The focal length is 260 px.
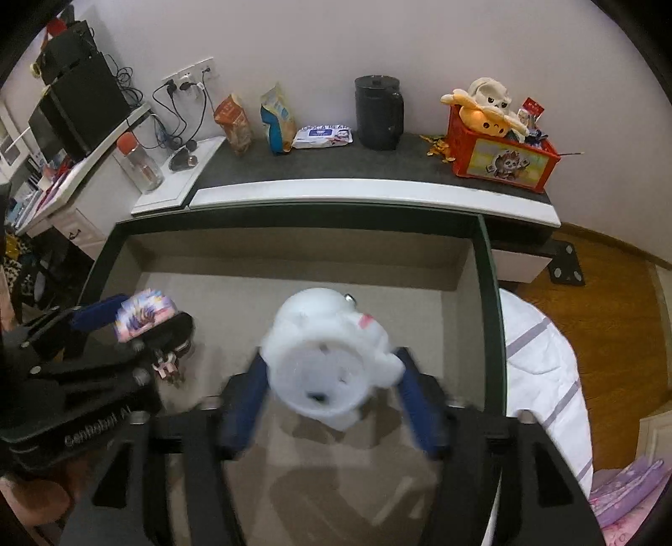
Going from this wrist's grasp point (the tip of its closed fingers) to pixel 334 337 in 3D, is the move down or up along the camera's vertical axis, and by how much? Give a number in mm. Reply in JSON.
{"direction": "up", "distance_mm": 20}

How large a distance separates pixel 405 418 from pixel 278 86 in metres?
0.906

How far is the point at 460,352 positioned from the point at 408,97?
2.771 feet

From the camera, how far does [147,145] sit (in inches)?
29.32

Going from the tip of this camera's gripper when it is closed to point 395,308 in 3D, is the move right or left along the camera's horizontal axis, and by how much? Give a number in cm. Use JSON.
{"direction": "right", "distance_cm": 3.9}

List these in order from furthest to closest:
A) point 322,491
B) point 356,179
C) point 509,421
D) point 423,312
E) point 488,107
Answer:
point 356,179 > point 488,107 > point 423,312 > point 322,491 > point 509,421

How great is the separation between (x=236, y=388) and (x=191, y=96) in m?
1.056

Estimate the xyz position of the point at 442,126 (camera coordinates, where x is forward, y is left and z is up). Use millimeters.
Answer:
(707, -386, 557)

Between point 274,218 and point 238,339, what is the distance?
0.267 feet

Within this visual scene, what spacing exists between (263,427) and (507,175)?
2.713 ft

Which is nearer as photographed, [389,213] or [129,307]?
[389,213]

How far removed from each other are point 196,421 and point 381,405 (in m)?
0.102

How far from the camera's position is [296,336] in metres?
0.087

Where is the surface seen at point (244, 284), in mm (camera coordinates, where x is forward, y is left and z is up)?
(180, 63, 2)

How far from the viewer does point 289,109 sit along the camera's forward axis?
28.62 inches

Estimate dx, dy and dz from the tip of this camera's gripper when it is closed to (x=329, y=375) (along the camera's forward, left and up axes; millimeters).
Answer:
(-42, 2, 6)

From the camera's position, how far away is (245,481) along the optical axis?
11.8cm

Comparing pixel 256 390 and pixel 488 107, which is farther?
pixel 488 107

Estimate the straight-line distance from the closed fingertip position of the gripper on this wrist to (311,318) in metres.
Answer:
0.047

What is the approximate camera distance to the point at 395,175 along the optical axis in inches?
25.83

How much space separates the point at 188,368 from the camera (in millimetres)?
156

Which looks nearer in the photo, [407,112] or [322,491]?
[322,491]

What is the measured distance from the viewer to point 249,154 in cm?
79.3

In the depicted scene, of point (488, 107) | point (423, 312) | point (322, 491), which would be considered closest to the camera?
point (322, 491)

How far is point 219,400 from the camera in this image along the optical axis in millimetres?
73

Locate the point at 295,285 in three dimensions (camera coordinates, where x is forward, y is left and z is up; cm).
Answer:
(17.5, 2.4, 0.2)

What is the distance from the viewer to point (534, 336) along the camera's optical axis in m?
0.137
